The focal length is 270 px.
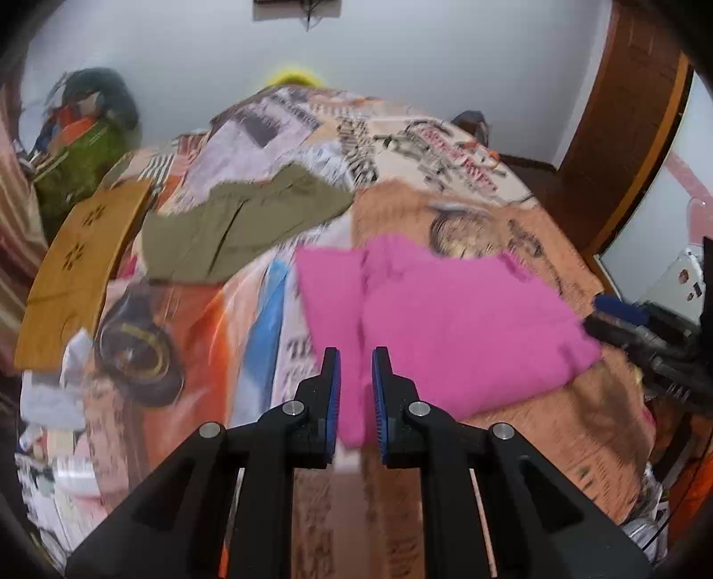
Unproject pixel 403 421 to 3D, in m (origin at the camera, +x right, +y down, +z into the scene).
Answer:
(0.013, 0.040, 0.074)

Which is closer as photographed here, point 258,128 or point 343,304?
point 343,304

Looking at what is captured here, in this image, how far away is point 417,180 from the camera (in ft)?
1.32

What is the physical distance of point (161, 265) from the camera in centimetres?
30.5

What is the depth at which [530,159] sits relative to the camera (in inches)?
69.68

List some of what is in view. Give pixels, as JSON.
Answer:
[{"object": "printed bedspread", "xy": [553, 438]}, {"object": "wooden board", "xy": [80, 271]}]

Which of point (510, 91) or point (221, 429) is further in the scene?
point (510, 91)

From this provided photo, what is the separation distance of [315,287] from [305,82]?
140.3 centimetres

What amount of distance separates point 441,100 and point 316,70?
75.8 cm

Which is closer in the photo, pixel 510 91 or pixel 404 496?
pixel 404 496

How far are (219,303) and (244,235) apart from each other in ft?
0.44

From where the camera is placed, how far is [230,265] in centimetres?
34.4

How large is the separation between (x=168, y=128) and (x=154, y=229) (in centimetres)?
130.1

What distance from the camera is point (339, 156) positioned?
0.49 meters

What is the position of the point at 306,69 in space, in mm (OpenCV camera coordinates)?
(-263, -1113, 1053)

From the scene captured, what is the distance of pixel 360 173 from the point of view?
1.294ft

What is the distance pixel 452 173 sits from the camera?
0.47 m

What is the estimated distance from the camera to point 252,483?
0.05 meters
